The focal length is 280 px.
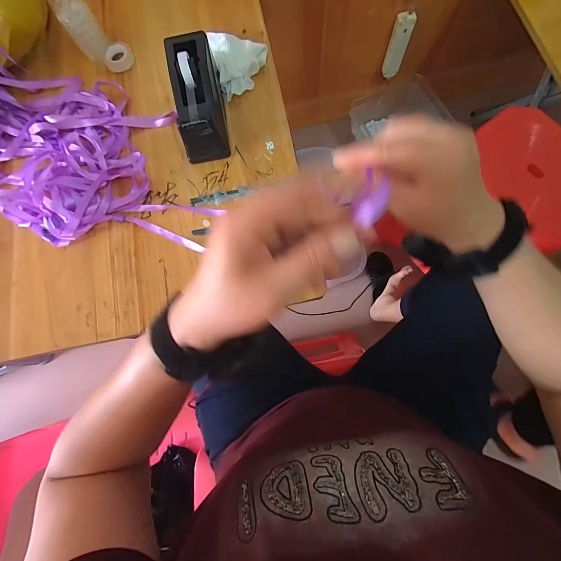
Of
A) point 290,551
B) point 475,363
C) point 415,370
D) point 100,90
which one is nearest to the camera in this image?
point 290,551

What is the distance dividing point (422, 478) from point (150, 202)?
43.1 cm

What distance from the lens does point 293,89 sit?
43.34 inches

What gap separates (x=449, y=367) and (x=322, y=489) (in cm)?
45.7

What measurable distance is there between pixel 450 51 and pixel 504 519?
1.417 meters

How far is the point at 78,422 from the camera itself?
25.7 centimetres

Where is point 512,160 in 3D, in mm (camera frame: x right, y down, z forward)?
(534, -277, 641)

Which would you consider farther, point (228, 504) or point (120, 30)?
point (120, 30)

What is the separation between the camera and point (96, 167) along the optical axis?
389 mm

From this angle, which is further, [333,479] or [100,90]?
[100,90]

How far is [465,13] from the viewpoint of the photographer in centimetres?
93.3

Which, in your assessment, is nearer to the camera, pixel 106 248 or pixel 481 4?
pixel 106 248

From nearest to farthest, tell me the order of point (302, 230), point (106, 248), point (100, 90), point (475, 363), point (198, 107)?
point (302, 230) → point (198, 107) → point (106, 248) → point (100, 90) → point (475, 363)

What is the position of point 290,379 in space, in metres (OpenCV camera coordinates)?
(0.018, 0.182, 0.509)

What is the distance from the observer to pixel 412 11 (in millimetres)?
862

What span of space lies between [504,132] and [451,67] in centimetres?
67.9

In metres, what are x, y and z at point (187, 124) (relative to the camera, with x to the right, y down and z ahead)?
(-0.114, -0.190, 0.340)

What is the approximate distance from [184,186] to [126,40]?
29.3cm

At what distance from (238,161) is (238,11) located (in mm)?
289

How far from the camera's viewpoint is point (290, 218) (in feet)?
0.520

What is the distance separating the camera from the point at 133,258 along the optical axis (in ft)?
1.236

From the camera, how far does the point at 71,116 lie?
41.3 centimetres

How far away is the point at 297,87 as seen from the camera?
109.1 cm
